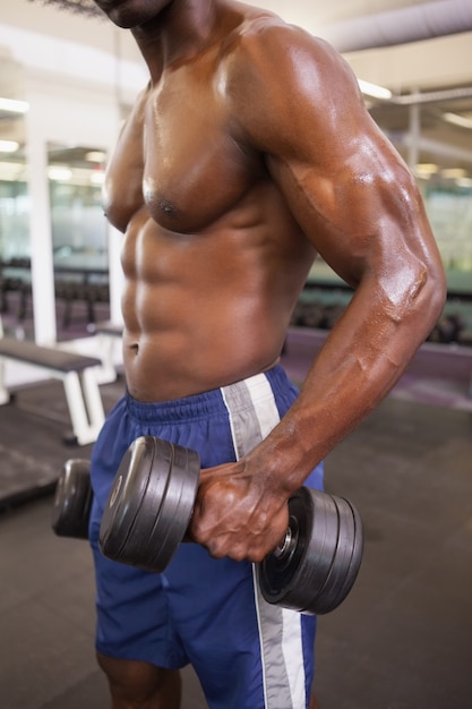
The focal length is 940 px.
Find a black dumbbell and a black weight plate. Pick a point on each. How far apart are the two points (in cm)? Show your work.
Black dumbbell: pixel (170, 511), depth ≈ 95.0 cm
Black weight plate: pixel (149, 503), depth ≈ 96.1 cm
Gap in the image plane ≈ 2.3 cm
Depth gap = 96.1 - 95.0 = 1.1 cm
Straight-line distance = √(gap in the image plane² + depth gap²) = √(2.3² + 1.1²) = 2.5 cm
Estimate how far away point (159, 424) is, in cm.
117.1
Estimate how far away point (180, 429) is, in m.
1.149
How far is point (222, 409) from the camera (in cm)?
113.5
